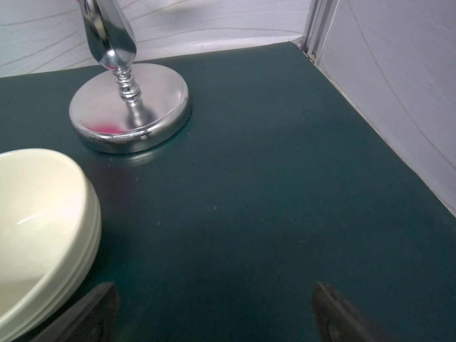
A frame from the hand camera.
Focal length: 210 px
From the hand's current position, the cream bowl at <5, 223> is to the left.
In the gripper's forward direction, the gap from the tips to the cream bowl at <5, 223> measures 6.4 centimeters.
